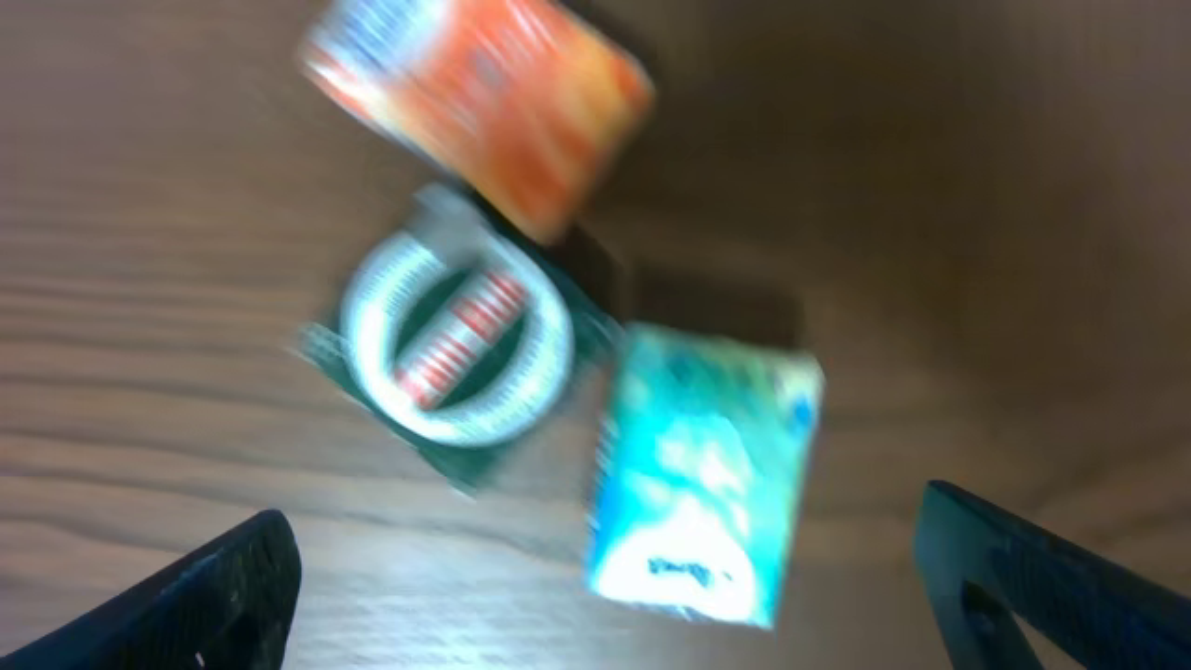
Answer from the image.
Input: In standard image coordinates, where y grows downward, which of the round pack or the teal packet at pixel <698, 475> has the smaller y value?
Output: the round pack
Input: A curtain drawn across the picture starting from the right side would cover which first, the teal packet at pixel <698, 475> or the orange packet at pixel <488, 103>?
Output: the teal packet
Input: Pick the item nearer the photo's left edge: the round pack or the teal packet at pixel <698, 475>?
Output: the round pack
